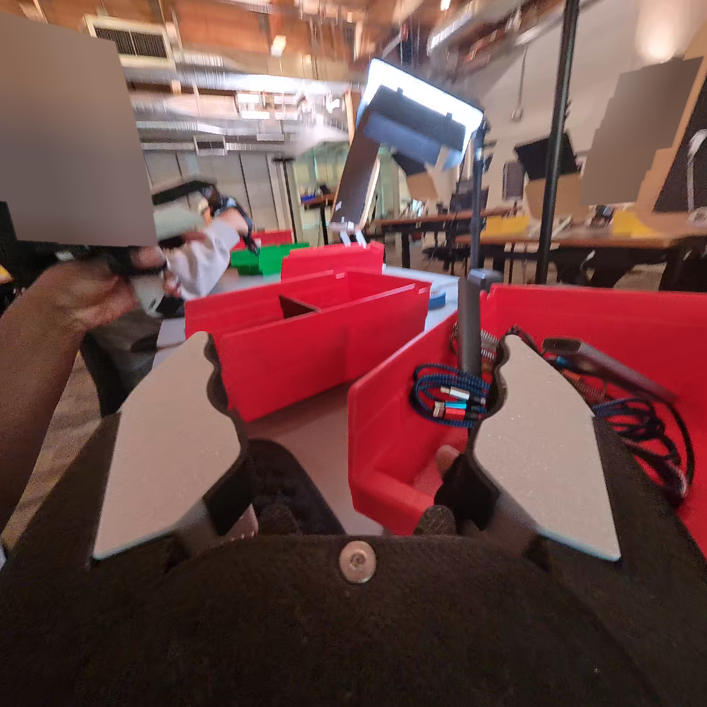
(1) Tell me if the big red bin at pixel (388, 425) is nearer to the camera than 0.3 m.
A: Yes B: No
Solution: A
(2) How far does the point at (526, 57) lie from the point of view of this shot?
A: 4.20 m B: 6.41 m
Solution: A
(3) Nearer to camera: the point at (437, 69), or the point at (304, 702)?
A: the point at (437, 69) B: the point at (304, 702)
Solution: B
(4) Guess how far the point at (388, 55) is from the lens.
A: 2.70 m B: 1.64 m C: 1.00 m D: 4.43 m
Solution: D
